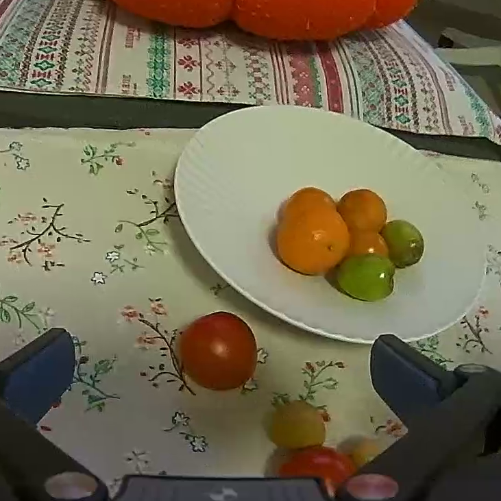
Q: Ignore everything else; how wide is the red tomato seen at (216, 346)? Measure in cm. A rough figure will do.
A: That'd be about 4 centimetres.
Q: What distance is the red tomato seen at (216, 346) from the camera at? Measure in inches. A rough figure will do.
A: Around 10 inches.
